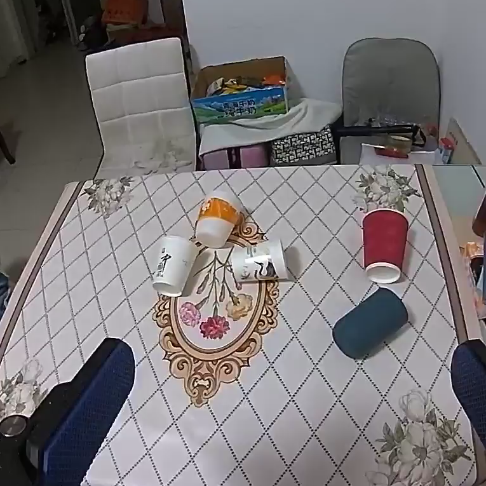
[request] If the red cup at (383, 244) were pushed sideways until it fit snugly against the orange-and-white cup at (216, 220), which way would it travel in the photo, left or right? Format: JSON
[reply] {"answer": "left"}
[request] To push the dark teal cup at (371, 323) away from the orange-and-white cup at (216, 220), which side of the dark teal cup at (371, 323) does my hand go on, right or left, from the camera's view? Format: JSON
[reply] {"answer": "left"}
[request] If a vertical line swept across the image from right to left, which would it hit last: the white printed cup at (263, 261) or the dark teal cup at (371, 323)? Format: JSON
[reply] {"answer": "the white printed cup"}
